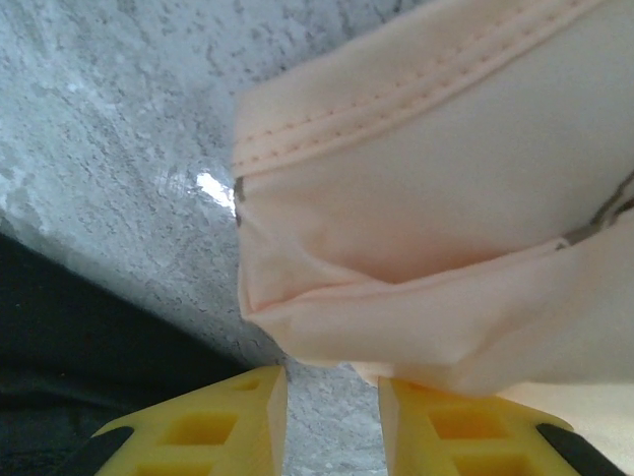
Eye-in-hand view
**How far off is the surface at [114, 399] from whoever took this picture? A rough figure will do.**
9 cm

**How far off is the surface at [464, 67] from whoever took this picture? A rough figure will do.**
6 cm

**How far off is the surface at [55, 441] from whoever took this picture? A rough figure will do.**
8 cm

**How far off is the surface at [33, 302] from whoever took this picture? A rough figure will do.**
8 cm

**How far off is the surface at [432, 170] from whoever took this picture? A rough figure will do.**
7 cm

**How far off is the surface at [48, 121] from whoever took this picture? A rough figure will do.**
8 cm

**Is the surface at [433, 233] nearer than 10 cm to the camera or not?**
yes

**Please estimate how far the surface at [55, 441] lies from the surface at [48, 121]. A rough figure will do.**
6 cm

